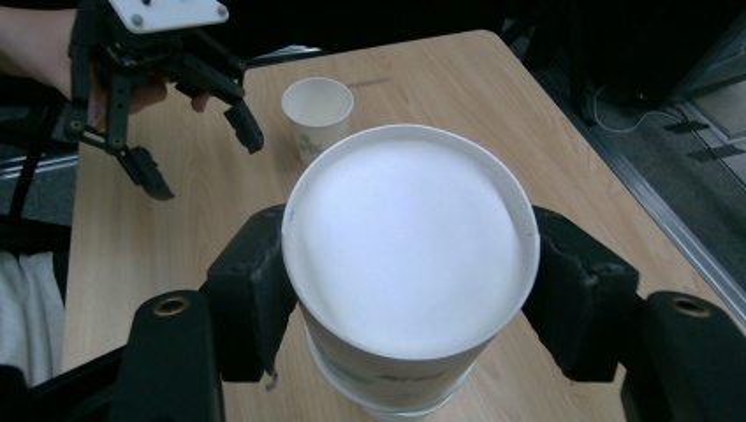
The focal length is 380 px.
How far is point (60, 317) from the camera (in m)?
0.35
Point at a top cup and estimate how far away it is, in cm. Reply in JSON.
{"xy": [410, 264], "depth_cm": 8.4}
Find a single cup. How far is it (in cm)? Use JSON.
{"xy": [317, 111], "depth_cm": 43.1}
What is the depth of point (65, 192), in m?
1.19
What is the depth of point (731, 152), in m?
1.33
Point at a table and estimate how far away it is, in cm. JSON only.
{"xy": [423, 80], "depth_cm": 53.0}
